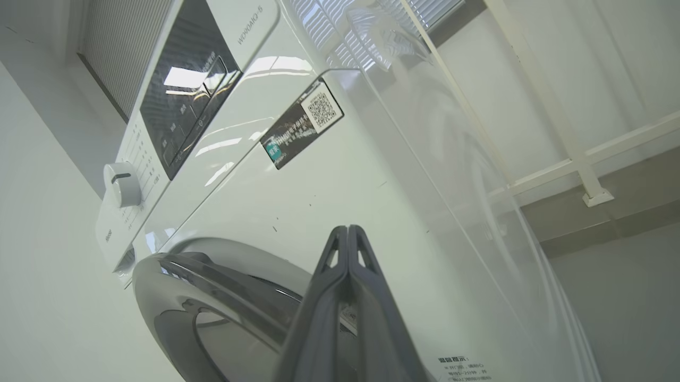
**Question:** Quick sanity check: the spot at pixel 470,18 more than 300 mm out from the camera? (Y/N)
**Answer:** Y

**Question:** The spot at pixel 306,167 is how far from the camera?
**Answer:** 162 mm

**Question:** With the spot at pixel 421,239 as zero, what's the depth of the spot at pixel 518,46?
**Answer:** 571 mm

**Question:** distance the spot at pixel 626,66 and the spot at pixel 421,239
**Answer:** 950 mm

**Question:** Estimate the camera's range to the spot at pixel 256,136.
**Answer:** 174 mm

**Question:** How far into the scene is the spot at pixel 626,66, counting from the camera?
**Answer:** 641 mm

